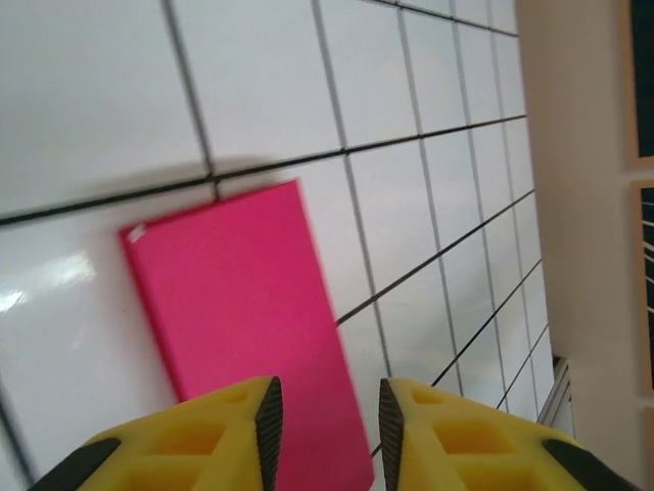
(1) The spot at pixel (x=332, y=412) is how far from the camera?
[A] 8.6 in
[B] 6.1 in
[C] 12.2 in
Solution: A
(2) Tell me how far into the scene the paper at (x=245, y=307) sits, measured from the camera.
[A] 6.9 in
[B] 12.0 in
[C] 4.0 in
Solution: A
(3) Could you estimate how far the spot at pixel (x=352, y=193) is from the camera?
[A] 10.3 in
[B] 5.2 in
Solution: A
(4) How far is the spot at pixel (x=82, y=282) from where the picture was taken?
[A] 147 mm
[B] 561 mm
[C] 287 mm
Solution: A
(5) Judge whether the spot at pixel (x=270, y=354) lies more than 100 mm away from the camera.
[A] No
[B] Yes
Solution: B
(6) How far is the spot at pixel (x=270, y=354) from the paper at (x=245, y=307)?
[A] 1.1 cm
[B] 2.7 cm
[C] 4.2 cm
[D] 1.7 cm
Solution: B
